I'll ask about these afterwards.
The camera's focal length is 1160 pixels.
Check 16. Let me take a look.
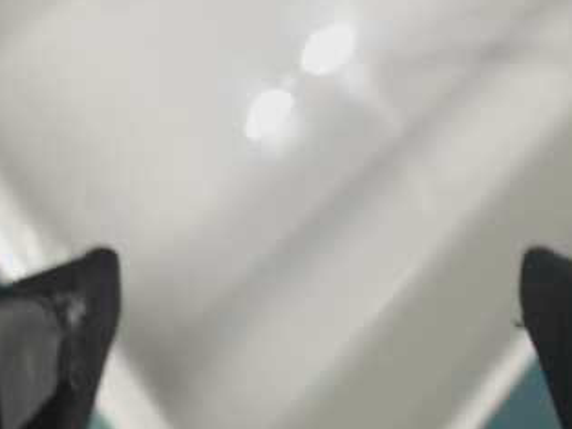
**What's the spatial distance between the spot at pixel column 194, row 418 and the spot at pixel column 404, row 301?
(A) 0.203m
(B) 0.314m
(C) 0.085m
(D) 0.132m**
C

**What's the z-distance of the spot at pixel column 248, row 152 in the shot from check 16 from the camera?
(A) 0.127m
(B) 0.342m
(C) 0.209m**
B

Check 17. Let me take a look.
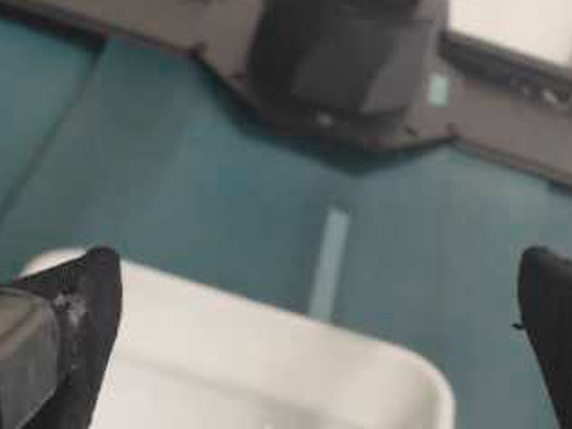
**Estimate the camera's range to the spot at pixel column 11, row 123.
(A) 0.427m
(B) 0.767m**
B

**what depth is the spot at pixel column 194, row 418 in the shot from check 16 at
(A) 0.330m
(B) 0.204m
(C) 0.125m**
A

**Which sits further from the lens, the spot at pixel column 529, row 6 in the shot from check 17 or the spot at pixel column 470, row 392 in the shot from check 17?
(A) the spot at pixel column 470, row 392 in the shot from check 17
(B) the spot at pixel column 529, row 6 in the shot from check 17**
B

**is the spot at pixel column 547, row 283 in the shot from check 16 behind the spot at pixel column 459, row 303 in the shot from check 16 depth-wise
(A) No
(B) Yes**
A

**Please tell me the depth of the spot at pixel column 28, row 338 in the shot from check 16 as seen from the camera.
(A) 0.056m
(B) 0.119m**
B

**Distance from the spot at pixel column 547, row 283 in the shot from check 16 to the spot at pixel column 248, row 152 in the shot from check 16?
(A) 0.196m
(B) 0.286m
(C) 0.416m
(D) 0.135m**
A

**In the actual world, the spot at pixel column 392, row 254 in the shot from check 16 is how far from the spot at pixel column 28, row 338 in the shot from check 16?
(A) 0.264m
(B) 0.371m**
A

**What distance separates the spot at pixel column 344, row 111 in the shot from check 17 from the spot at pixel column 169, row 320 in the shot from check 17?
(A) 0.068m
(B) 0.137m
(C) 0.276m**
C

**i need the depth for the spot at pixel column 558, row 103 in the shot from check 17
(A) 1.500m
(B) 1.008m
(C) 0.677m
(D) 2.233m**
B

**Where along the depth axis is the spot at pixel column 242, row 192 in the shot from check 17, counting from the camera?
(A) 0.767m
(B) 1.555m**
A

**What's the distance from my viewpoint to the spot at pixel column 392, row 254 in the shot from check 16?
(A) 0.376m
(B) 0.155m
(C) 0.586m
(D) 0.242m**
A

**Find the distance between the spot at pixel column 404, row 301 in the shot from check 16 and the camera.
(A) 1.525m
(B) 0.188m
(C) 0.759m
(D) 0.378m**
D

